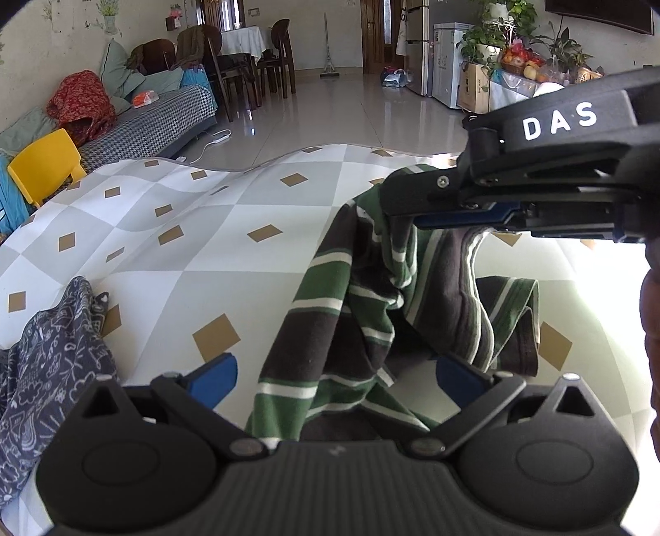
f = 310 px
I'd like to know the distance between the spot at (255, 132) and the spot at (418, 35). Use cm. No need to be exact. 185 centimetres
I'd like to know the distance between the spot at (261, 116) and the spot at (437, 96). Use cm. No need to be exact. 152 centimetres
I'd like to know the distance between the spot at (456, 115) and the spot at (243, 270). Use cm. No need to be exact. 224 centimetres
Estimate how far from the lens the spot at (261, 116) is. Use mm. 2053 millimetres
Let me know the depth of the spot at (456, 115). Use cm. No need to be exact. 193 centimetres
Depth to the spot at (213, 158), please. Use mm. 1467 millimetres
